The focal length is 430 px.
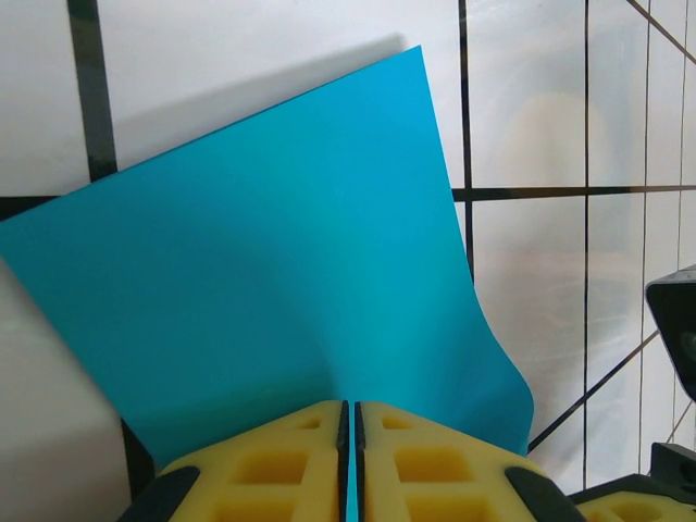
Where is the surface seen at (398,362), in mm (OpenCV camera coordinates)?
(14, 26, 111)

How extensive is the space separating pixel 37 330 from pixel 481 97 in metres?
0.129

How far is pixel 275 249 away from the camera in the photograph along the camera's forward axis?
8.4 cm

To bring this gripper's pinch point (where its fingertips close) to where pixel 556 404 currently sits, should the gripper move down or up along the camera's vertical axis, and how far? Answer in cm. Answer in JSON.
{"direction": "down", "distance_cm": 2.7}

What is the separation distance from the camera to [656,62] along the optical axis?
26.9cm

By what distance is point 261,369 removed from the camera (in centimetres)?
8.4

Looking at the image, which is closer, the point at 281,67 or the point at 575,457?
the point at 281,67

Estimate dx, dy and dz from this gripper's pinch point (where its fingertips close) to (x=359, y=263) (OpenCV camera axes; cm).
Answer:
(0.2, -3.4, 0.6)

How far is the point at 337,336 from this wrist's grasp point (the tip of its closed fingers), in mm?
18

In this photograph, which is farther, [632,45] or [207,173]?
[632,45]

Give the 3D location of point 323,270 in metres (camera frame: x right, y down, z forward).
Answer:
(-0.005, 0.001, 0.093)

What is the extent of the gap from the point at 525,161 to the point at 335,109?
0.093 metres

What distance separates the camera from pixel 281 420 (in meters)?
0.080

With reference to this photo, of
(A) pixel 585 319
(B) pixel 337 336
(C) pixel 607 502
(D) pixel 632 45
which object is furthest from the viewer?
(D) pixel 632 45

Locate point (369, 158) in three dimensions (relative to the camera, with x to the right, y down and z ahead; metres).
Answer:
(0.005, -0.025, 0.100)

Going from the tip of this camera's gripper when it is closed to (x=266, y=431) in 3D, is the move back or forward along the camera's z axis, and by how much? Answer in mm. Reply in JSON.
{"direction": "back", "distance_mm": 18}

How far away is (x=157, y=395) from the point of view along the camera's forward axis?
2.79 inches

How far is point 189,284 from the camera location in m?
0.073

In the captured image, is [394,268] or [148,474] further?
[394,268]

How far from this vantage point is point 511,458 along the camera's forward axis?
0.219ft

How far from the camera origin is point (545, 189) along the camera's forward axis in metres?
0.168

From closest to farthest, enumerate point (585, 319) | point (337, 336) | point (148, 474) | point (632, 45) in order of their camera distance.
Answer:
point (148, 474) → point (337, 336) → point (585, 319) → point (632, 45)

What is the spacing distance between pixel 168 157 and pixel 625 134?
0.826 feet

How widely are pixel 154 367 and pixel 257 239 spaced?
28 millimetres

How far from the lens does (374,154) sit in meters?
0.101

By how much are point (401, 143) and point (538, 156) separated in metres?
0.082

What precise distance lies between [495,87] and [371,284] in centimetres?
8.4
